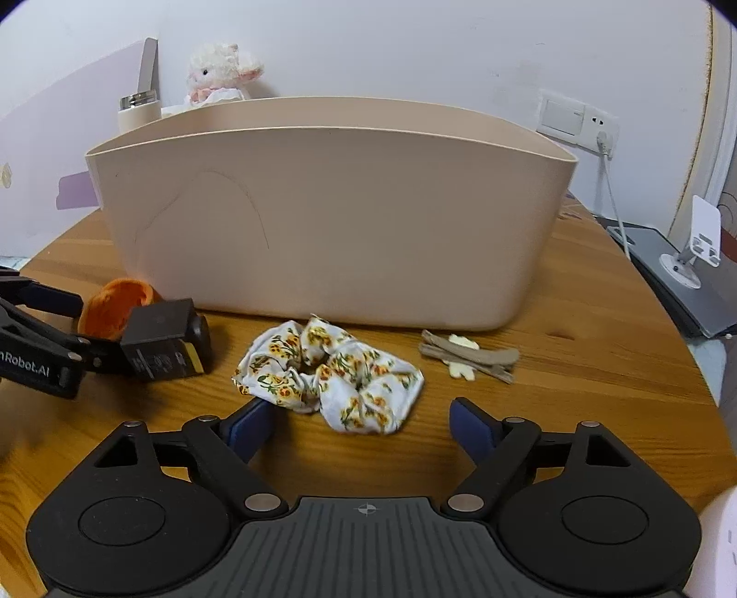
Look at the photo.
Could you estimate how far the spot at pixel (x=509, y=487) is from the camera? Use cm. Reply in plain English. Somewhere near 6.5 centimetres.
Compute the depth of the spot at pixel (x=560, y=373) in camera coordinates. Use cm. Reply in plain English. Roughly 18.6 centimetres from the viewpoint.
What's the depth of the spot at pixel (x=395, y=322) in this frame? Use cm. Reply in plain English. That's 19.5 centimetres.
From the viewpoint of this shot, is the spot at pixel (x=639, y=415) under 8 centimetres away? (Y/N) N.
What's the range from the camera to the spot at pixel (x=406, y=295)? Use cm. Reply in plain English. 17.8 centimetres from the camera.
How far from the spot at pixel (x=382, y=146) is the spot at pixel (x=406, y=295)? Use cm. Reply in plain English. My estimate is 8.0 centimetres.
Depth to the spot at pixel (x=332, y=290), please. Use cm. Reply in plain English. Somewhere near 17.8 centimetres.
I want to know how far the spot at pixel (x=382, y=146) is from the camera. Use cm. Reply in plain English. The camera is 12.2 centimetres from the spot at pixel (x=382, y=146).
